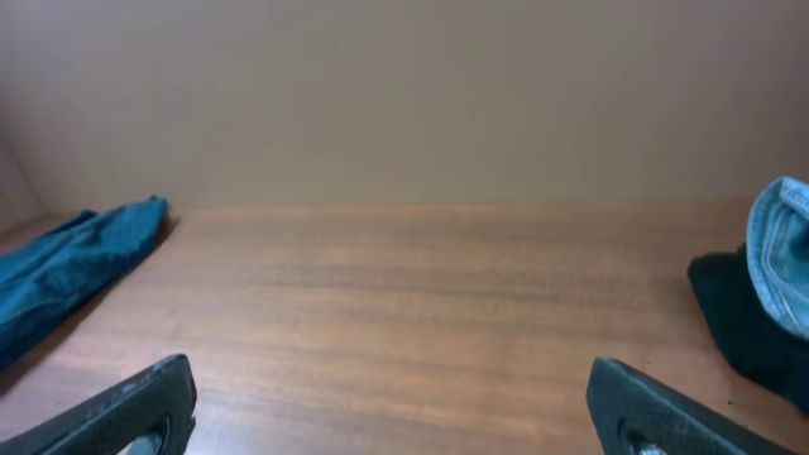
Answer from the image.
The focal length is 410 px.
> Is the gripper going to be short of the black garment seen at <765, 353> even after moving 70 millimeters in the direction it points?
yes
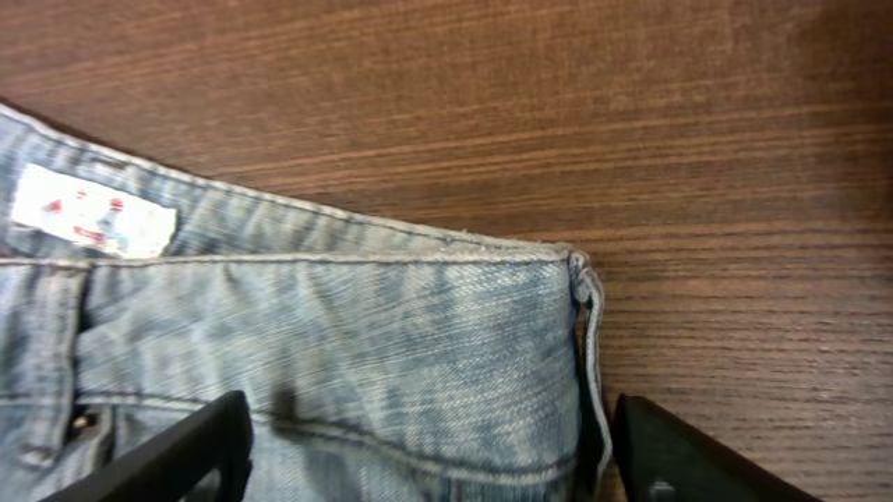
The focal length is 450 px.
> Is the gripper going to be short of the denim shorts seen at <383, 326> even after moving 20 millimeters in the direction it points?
no
